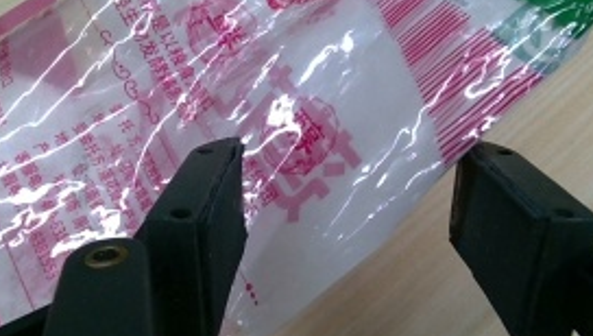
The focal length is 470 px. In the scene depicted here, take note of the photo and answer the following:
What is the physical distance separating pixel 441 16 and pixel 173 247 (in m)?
0.083

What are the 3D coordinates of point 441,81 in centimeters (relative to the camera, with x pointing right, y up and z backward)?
(3.4, 2.0, -10.8)

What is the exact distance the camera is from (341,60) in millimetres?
117

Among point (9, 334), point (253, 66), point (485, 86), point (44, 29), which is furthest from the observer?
point (44, 29)

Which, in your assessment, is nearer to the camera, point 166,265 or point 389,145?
point 166,265

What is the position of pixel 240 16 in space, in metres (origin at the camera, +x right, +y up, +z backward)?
(-0.016, 0.043, -0.137)

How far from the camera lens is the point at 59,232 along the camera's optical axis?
0.119 m

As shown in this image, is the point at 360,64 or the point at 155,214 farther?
the point at 360,64

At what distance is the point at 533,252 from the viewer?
0.074m

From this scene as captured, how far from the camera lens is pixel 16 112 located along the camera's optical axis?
0.131m

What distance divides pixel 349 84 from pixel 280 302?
0.182ft

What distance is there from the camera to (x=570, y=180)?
5.71 inches

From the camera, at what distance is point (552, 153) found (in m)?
0.150

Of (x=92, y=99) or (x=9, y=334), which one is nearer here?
(x=9, y=334)

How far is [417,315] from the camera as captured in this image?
130 millimetres

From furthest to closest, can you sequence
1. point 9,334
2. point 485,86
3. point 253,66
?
point 253,66
point 485,86
point 9,334

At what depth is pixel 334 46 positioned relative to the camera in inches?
4.67

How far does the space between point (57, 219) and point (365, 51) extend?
0.087m

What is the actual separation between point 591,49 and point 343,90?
0.115m

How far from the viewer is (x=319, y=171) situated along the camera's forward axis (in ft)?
0.370

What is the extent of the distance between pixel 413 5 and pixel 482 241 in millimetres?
61

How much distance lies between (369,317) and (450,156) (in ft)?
0.193

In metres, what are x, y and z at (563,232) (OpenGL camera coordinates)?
(0.042, -0.010, -0.071)
